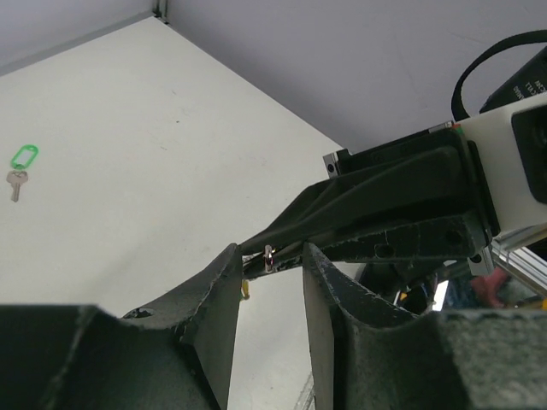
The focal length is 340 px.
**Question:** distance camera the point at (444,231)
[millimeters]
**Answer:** 159 millimeters

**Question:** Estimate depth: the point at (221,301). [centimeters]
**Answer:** 9.1 centimeters

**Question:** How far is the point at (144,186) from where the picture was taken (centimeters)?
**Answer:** 55.1 centimeters

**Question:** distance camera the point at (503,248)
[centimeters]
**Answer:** 77.5 centimeters

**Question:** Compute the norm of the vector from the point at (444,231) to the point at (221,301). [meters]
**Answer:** 0.118 meters

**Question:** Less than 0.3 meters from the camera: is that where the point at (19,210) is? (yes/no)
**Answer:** no

